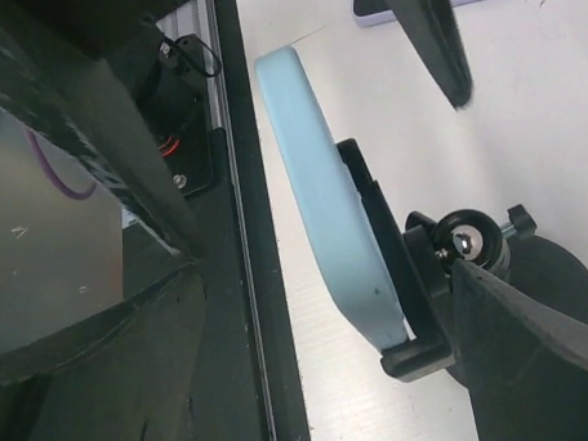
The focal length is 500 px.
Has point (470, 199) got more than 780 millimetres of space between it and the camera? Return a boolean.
false
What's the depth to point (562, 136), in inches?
Estimated at 13.7 inches.
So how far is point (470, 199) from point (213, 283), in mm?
It's about 227 millimetres.
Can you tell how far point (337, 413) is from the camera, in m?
Maybe 0.360 metres.
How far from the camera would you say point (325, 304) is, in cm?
Looks like 39.2 centimetres.
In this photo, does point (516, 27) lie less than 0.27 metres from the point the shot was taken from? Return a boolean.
false
